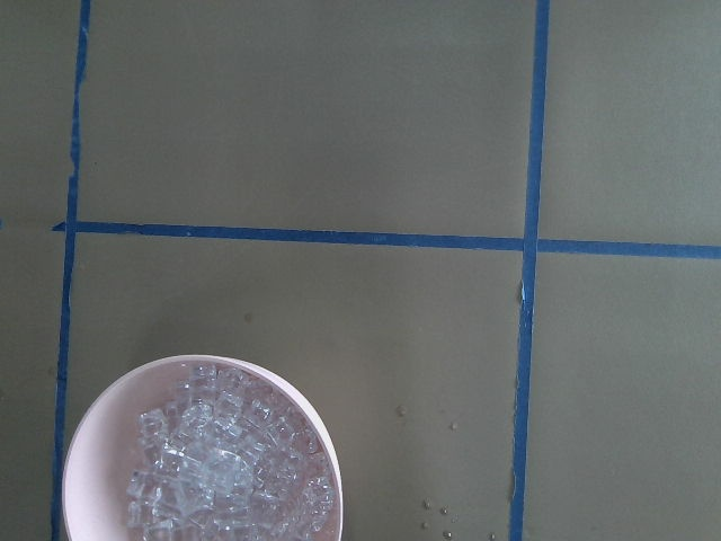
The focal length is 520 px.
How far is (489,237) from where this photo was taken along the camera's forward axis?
0.425 m

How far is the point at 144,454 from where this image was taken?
420 mm

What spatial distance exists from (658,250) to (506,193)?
12.5 cm

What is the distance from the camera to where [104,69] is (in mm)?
473

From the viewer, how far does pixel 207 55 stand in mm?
459

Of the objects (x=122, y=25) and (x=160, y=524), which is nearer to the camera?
(x=160, y=524)

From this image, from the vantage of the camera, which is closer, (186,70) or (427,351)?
(427,351)

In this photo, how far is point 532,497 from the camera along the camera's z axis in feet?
1.371

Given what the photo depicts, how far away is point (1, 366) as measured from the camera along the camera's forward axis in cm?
48.5

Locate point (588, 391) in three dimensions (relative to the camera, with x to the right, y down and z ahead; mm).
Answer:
(180, 97, 413)

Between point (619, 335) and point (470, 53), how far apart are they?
25.6 centimetres

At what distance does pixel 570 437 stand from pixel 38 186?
0.515m

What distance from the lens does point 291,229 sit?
1.468 feet

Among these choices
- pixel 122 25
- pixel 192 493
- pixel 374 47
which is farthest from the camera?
pixel 122 25

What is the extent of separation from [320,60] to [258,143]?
8.8cm

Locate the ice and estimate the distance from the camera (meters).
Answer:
(221, 473), 0.407 meters

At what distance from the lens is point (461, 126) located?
0.428 meters

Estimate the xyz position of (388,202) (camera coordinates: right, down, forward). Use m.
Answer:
(0.022, -0.056, 0.436)
